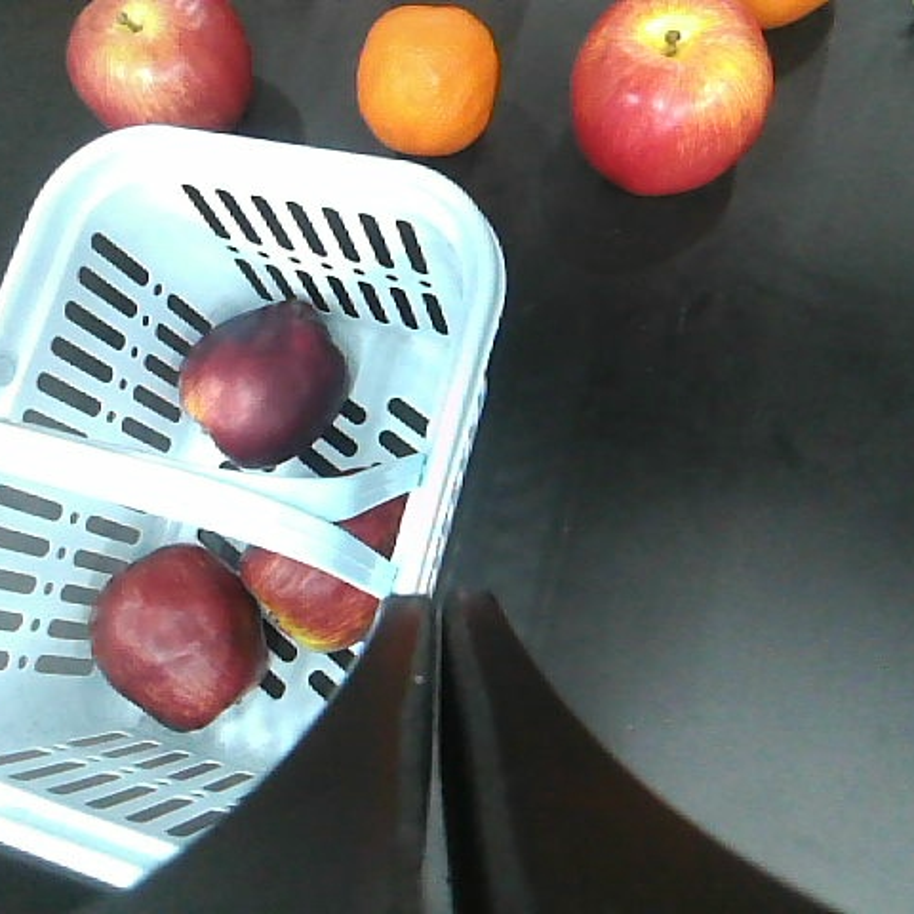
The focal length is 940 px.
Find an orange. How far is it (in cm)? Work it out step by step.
Location: (427, 79)
Edge pixels: (355, 80), (499, 80)
Span in pixels = 499 - 355 = 144 px
Real span: about 7.8 cm
Distance from the camera = focal length * real span / span in pixels = 940 * 7.8 / 144 = 50.9 cm
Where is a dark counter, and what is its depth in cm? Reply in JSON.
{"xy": [775, 574], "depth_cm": 44.6}
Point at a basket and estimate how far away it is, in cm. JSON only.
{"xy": [54, 802], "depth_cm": 34.9}
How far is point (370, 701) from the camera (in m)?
0.089
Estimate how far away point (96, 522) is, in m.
0.472
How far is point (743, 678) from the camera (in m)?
0.434
